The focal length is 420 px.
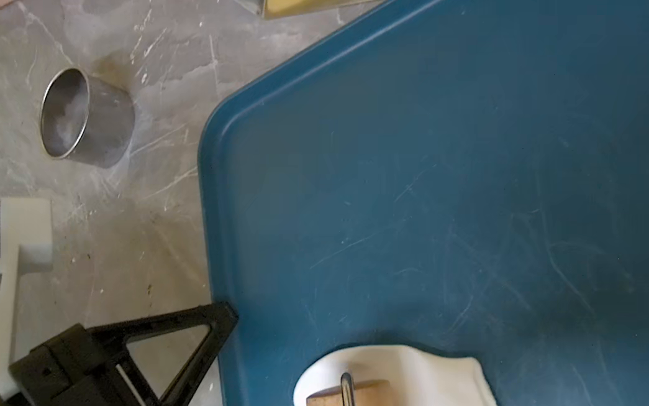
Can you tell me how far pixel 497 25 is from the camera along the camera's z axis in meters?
0.202

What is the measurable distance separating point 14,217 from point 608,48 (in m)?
0.283

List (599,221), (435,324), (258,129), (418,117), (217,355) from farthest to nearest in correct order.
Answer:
(258,129)
(217,355)
(418,117)
(435,324)
(599,221)

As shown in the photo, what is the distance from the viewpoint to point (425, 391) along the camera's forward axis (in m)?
0.189

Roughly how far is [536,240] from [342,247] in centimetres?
9.8

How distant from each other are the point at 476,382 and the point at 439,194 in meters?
0.083

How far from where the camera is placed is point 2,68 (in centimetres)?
49.3

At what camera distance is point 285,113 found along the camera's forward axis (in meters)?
0.266

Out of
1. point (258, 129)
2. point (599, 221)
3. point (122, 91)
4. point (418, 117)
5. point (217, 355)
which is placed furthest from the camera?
point (122, 91)

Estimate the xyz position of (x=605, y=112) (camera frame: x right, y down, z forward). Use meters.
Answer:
(0.121, -0.036, 0.170)

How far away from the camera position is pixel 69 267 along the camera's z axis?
14.55 inches

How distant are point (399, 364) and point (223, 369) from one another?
113mm

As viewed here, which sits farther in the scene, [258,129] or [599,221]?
[258,129]

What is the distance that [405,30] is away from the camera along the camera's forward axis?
0.230 metres

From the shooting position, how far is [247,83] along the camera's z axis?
11.51 inches

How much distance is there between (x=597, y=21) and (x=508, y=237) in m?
0.097

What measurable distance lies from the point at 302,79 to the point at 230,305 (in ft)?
0.449

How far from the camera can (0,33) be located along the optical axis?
1.669 ft

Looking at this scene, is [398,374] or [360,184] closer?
[398,374]

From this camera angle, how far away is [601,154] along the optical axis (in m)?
0.168

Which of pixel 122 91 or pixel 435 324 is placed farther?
pixel 122 91

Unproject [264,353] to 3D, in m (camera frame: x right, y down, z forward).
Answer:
(-0.034, 0.083, 0.246)

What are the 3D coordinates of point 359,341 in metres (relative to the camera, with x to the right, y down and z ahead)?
(0.019, 0.067, 0.213)
